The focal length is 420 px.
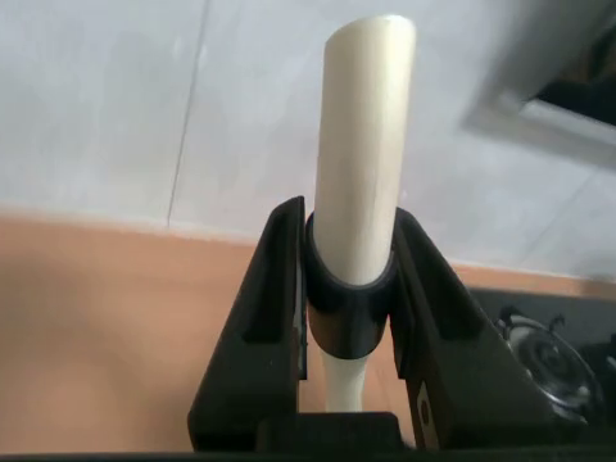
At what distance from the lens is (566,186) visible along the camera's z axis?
0.844 meters

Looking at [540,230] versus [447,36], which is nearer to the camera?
[447,36]

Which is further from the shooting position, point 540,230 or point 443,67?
point 540,230

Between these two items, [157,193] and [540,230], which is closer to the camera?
[157,193]

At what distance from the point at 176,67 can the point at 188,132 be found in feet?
0.301

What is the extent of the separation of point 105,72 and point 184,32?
108 mm

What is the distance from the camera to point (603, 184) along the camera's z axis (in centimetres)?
86.4

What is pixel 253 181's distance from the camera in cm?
66.5

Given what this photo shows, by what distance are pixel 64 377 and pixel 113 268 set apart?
171 mm

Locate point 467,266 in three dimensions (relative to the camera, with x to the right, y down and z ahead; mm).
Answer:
(363, 80, 941)

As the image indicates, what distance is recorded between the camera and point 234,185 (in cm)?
66.1

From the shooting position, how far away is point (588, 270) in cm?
107.0

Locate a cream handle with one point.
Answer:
(366, 128)

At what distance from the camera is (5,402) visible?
16.16 inches

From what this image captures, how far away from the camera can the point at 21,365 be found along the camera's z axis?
0.442 m

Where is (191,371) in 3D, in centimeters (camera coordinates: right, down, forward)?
(-14.3, 17.2, 50.7)

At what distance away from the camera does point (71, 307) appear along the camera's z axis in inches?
20.22

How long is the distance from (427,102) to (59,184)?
55.6cm
